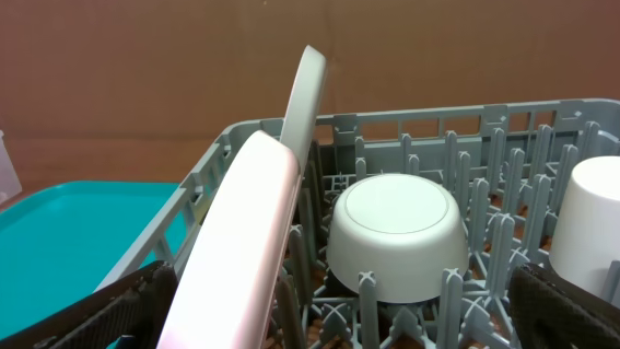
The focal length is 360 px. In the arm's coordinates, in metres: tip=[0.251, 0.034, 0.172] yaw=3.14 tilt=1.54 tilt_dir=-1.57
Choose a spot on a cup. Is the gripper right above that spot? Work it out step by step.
Cup: pixel (616, 221)
Where the gripper would land: below the image
Error right in the image ≈ 0.173 m
Error up in the image ≈ 0.116 m
Image right, in the arm's axes = (cos(yaw), sin(yaw)) = (cos(3.14), sin(3.14)) = (-1.000, 0.002)
Image up, in the arm's axes = (-sin(yaw), cos(yaw)) = (-0.002, -1.000)
Move = error right · image right + error up · image up = 0.173 · (-1.000, 0.002) + 0.116 · (-0.002, -1.000) = (-0.173, -0.116) m
Goal = tip + move = (0.251, 0.034) + (-0.173, -0.116) = (0.078, -0.082) m
Length of the move = √((-0.173)² + (-0.116)²) = 0.208 m
Lined up (within 0.02 m)? 0.208 ≥ 0.02, so no
